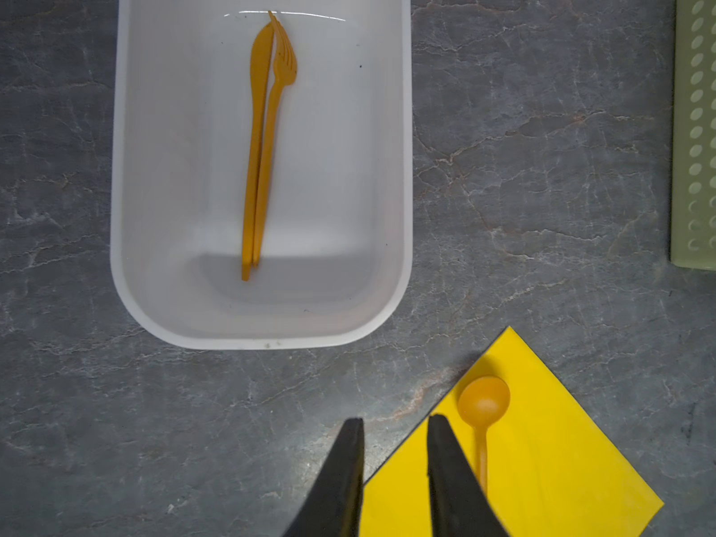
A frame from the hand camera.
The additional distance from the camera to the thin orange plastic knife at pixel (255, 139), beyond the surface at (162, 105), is 0.03 m.
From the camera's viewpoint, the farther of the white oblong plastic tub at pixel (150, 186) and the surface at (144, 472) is the surface at (144, 472).
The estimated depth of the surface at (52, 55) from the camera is 0.25 m.
